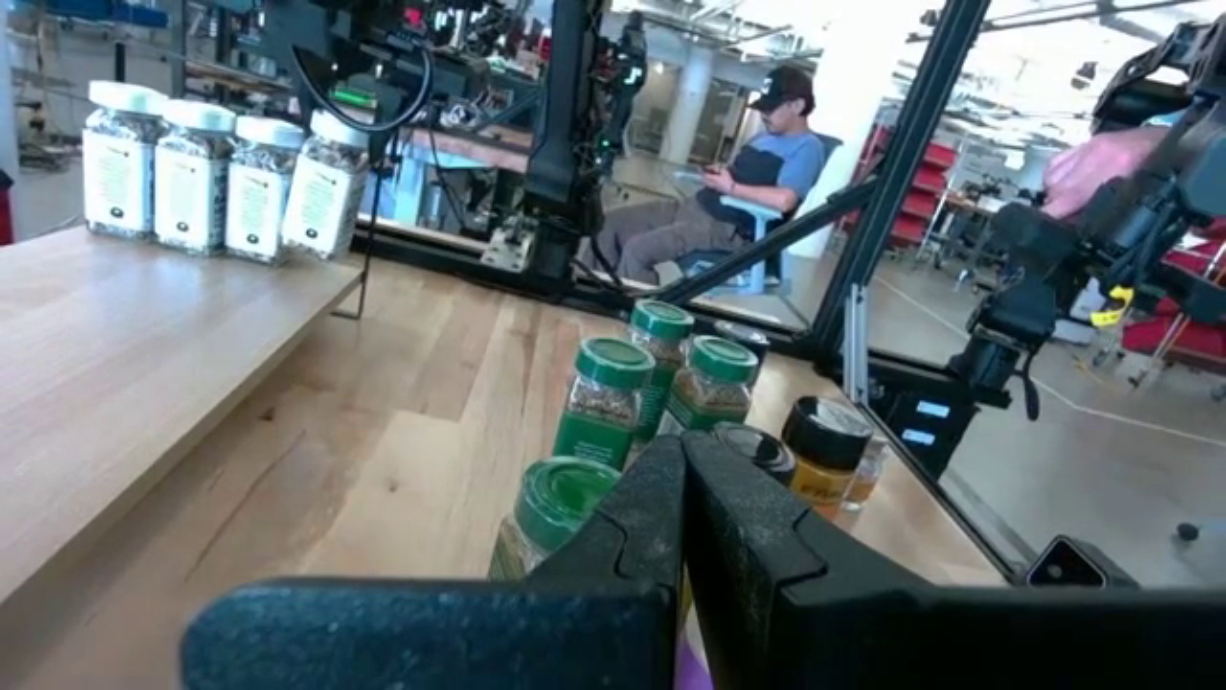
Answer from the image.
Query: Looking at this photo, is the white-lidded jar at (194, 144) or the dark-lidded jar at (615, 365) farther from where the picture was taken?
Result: The white-lidded jar
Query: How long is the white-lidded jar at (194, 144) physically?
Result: 0.111 meters
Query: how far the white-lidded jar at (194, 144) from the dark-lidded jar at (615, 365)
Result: 0.363 meters
